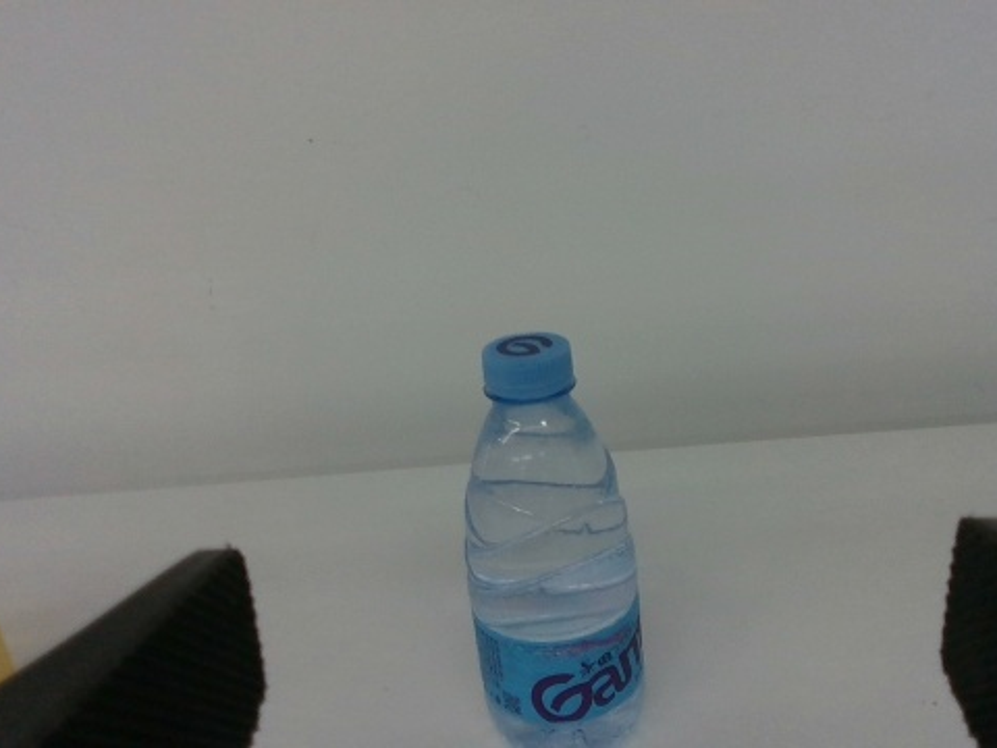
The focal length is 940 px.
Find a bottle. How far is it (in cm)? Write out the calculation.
Pixel: (553, 578)
Opposite edges: (465, 547), (630, 534)
Size in the image = √((630 − 465)² + (547 − 534)²) = 166 px
Actual size ≈ 6.0 cm
Distance from the camera = focal length × actual size / size in the image = 940 × 6.0 / 166 = 34.0 cm
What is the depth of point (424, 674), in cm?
42.0
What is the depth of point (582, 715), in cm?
34.3
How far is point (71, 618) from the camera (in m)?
0.484
